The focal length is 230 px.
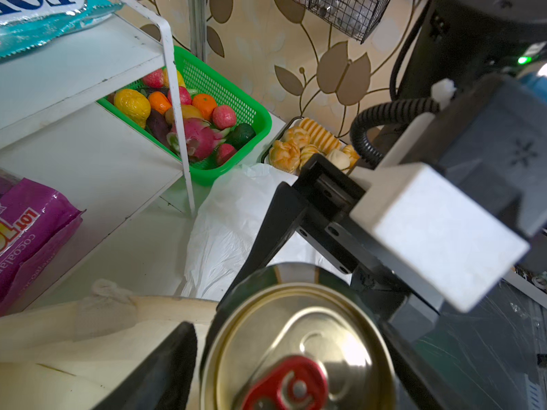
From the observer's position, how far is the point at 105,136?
1.216 feet

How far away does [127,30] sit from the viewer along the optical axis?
23.2 cm

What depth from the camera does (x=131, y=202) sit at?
1.083 ft

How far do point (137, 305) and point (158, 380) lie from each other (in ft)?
0.47

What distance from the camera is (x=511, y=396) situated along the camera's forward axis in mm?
470

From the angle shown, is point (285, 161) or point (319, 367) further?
point (285, 161)

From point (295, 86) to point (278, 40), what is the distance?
0.400 feet

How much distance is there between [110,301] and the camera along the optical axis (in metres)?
0.18

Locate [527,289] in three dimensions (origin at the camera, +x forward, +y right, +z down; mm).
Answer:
(591, 702, 218)

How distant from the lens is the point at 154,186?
1.142ft

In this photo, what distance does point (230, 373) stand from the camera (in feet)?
0.23

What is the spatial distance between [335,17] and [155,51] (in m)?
0.35

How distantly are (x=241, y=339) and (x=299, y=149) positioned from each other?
23.36 inches

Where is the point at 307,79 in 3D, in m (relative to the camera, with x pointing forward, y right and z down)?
(0.673, 0.103, -0.349)

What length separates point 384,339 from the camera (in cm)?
8.0

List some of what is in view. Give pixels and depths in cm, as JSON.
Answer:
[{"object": "can", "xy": [299, 347], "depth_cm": 7.0}]

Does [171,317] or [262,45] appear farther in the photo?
[262,45]

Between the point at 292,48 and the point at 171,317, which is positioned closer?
the point at 171,317
